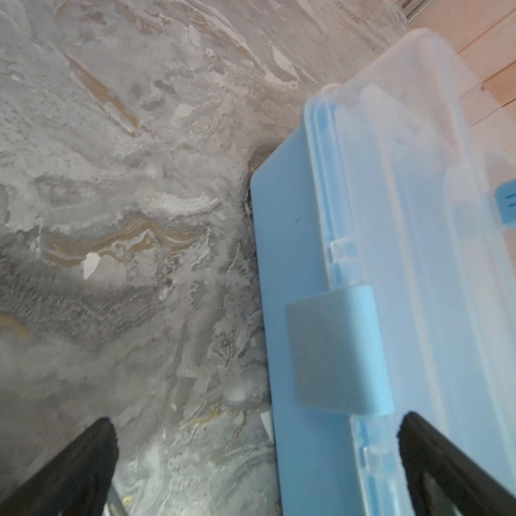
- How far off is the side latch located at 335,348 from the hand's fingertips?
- 4.7 centimeters, roughly.
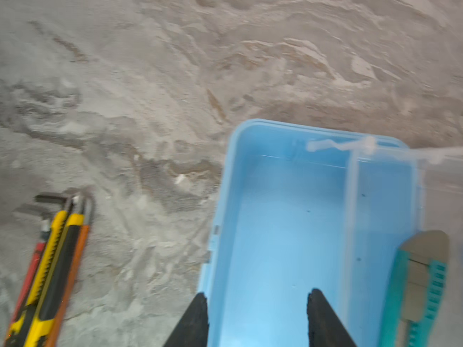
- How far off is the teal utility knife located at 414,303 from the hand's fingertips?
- 12.7 centimeters, roughly.
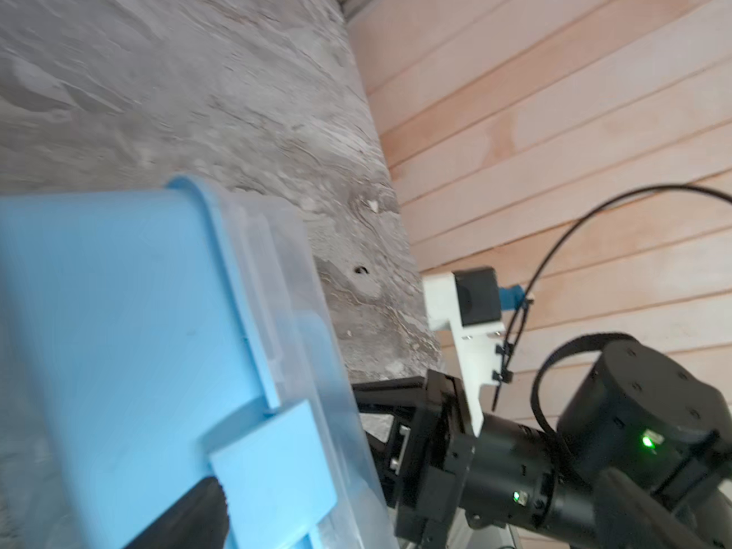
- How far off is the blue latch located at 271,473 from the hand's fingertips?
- 9.1 centimeters, roughly.
